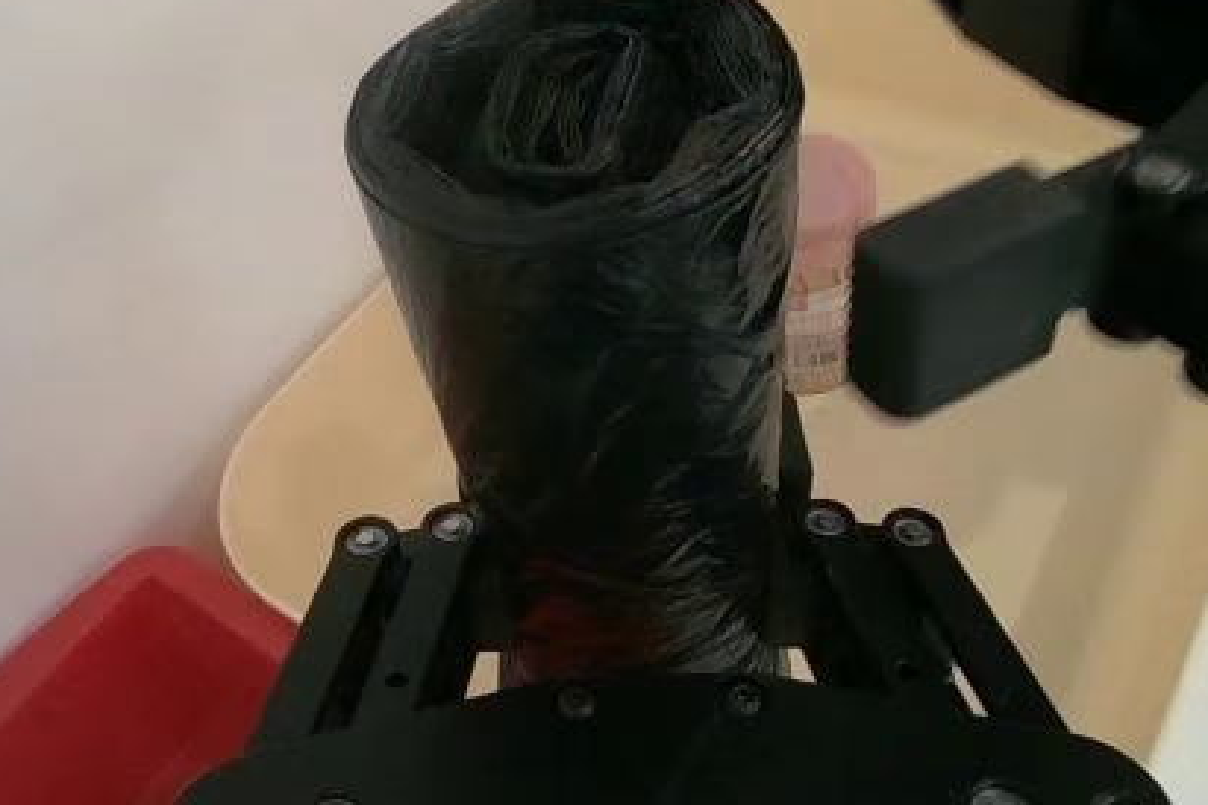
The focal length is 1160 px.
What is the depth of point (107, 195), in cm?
28.8
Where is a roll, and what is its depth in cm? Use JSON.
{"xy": [598, 345], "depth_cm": 11.3}
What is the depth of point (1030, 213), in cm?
9.2
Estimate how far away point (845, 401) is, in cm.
42.2
